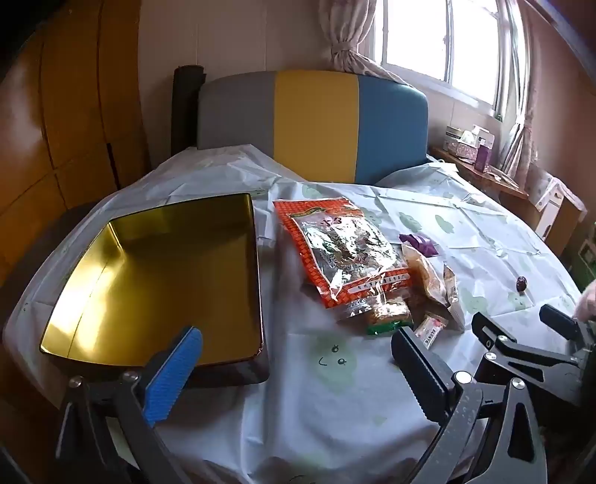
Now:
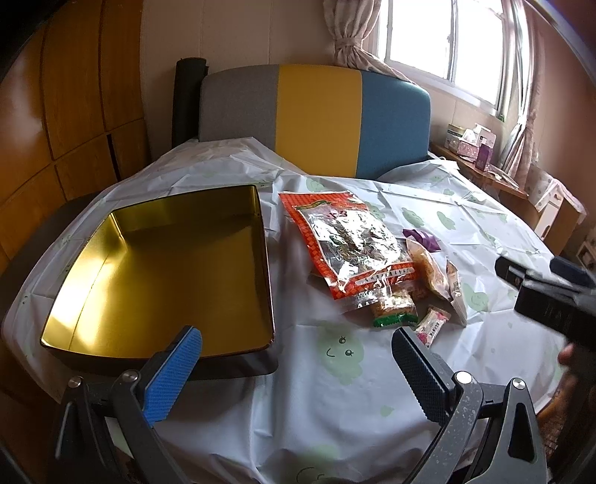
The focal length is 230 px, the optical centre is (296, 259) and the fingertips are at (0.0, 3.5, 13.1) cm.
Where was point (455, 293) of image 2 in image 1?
[452, 299]
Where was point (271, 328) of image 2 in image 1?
[260, 337]
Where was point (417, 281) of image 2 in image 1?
[413, 287]
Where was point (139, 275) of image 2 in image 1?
[136, 283]
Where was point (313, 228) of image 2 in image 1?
[306, 236]
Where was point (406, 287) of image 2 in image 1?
[401, 294]
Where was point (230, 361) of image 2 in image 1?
[221, 370]
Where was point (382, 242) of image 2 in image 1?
[377, 249]
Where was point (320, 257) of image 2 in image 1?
[312, 265]
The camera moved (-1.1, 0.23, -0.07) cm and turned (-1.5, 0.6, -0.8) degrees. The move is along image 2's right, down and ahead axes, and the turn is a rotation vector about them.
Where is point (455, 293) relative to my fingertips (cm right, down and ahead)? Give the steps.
In image 1: (452, 299)
Lens distortion: too large to triangulate
Depth by eye ≈ 22.5 cm
Right of the camera ≈ 19.0 cm
Down from the camera ≈ 4.1 cm
Offset = (right, down, depth) − fingertips = (19.0, 4.1, 22.5) − (0.0, 3.5, 13.1) = (19.0, 0.6, 9.4) cm
Would closing now pinch that exact spot? no
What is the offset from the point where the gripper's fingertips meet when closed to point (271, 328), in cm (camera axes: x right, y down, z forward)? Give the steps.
In image 1: (260, 337)
Lens distortion: too large to triangulate
Depth by eye ≈ 16.4 cm
Right of the camera ≈ -1.8 cm
Down from the camera ≈ 5.1 cm
Offset = (right, down, depth) − fingertips = (-1.8, 5.1, 16.4) − (0.0, 3.5, 13.1) = (-1.8, 1.6, 3.3) cm
Would closing now pinch that exact spot? no
